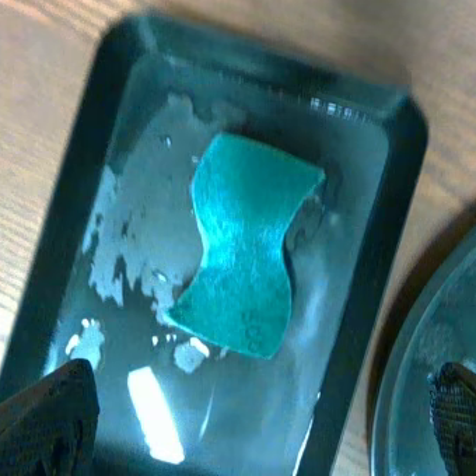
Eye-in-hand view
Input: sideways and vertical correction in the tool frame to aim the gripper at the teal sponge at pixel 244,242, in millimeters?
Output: 11 left / 49 down
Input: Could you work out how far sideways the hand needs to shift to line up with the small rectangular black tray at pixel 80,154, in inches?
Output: 4.1 left
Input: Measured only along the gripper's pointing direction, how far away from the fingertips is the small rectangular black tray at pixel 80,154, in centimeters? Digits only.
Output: 17.8
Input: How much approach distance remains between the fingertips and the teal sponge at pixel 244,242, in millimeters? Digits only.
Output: 154
